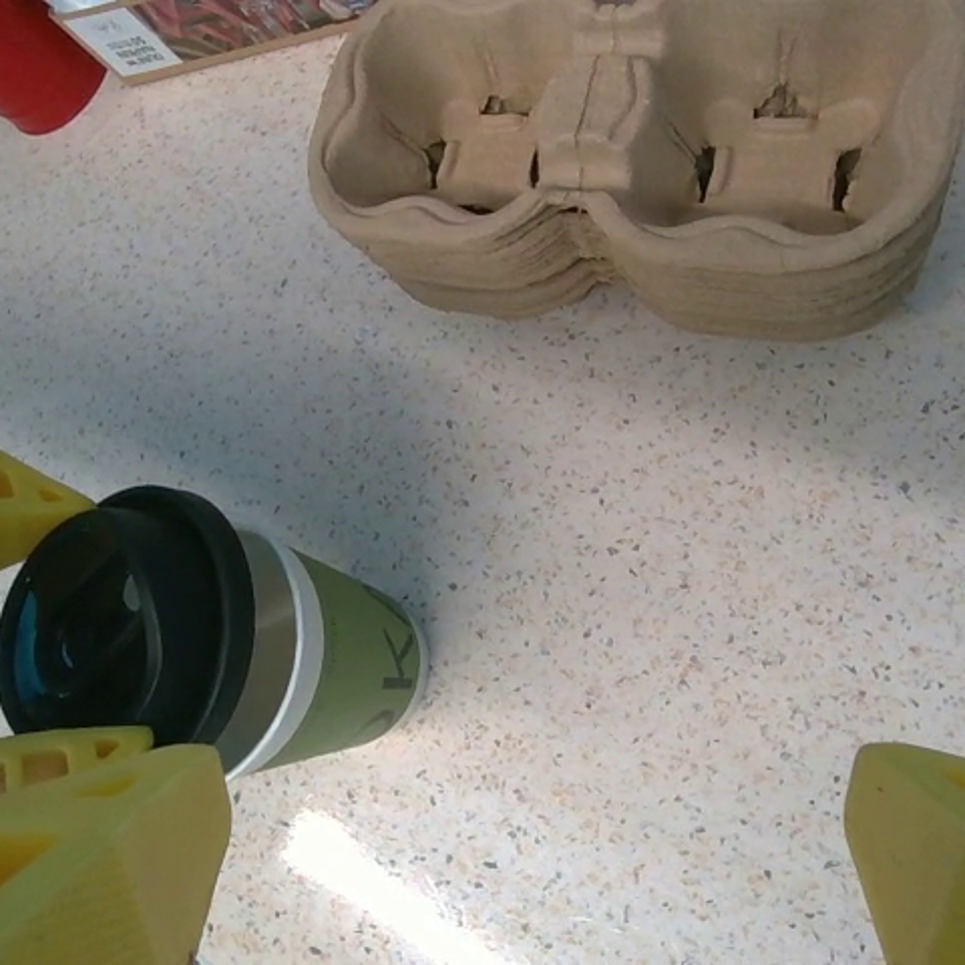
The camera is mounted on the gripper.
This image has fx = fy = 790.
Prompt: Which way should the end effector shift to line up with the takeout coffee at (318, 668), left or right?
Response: Left for the takeout coffee at (318, 668).

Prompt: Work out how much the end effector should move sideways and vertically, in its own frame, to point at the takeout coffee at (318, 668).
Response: The gripper should go 64mm to the left and 81mm down.

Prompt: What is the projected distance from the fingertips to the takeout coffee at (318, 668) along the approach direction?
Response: It's 121mm.

